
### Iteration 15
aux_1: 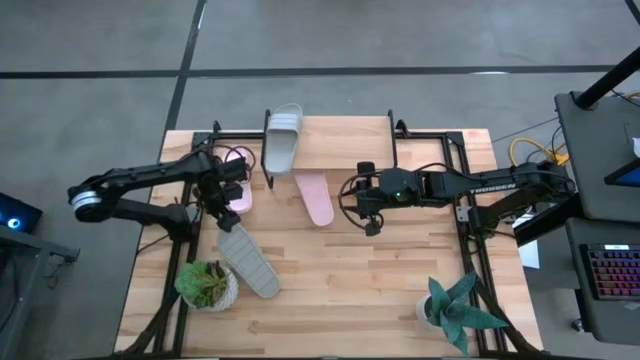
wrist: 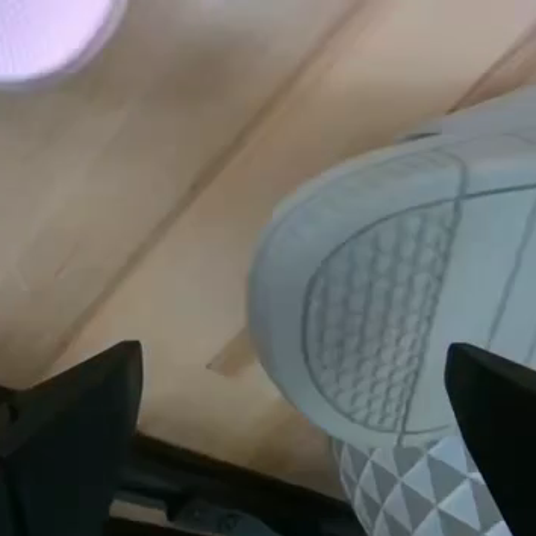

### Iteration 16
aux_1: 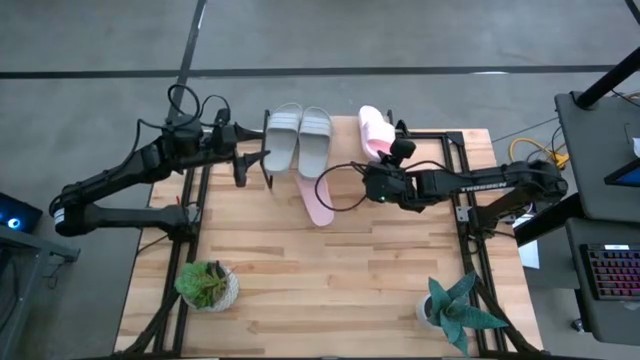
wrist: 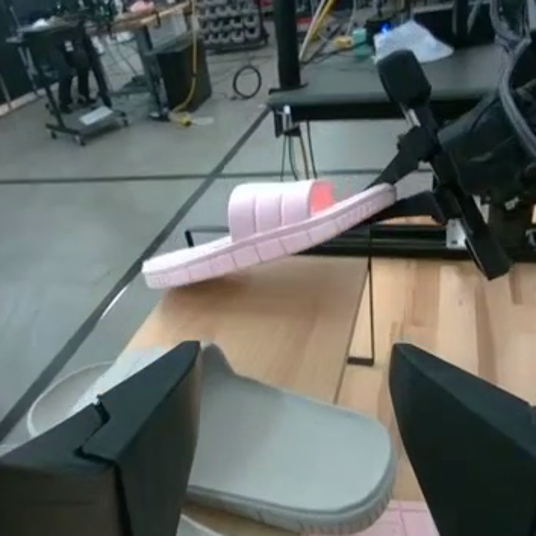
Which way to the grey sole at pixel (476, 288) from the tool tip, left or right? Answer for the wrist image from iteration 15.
Right.

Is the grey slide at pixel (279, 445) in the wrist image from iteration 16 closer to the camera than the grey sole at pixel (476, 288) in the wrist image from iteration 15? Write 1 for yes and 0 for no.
0

